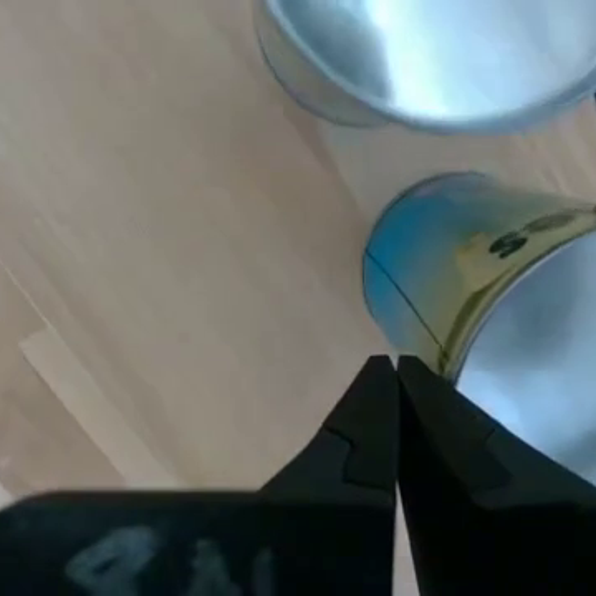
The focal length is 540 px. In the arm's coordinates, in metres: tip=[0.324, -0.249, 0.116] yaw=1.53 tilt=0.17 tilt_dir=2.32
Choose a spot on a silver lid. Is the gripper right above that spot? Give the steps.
Silver lid: pixel (459, 65)
Where the gripper would land: (337, 291)
Gap right in the image ≈ 0.006 m
Gap up in the image ≈ 0.058 m
Image right, in the arm's axes = (cos(yaw), sin(yaw)) = (cos(1.53), sin(1.53)) = (0.041, 0.999)
Image up, in the arm's axes = (-sin(yaw), cos(yaw)) = (-0.999, 0.041)
Move = gap right × image right + gap up × image up = 0.006 × (0.041, 0.999) + 0.058 × (-0.999, 0.041) = (-0.058, 0.008) m
New position = tip + move = (0.324, -0.249) + (-0.058, 0.008) = (0.266, -0.241) m
Distance to move = √((-0.058)² + 0.008²) = 0.059 m
Lined up (within 0.02 m)? 0.059 ≥ 0.02, so no
